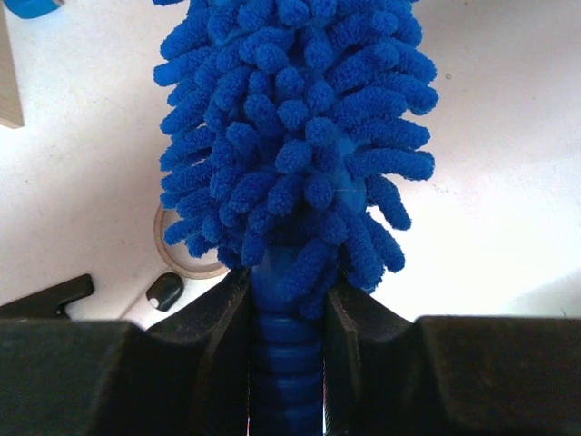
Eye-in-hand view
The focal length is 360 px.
Question: quick check: pixel (379, 38) or pixel (92, 28) closer to cam?
Answer: Pixel (379, 38).

Question: Between pixel (275, 197) and pixel (92, 28), what's the distance?
Answer: Approx. 15.2 inches.

Question: What is the depth value of pixel (366, 196)?
Answer: Approx. 4.5 inches.

Question: What is the distance between the camera and pixel (275, 197)?
Answer: Approx. 3.7 inches.

Question: Distance from camera to pixel (287, 302): does it exceed 3 inches?
Answer: Yes.

Question: How far is pixel (234, 210) from where the picture was taken?
Answer: Approx. 3.9 inches.

Question: Based on this photo, what's the distance between pixel (214, 96) and pixel (287, 302)?
Answer: Approx. 2.5 inches.

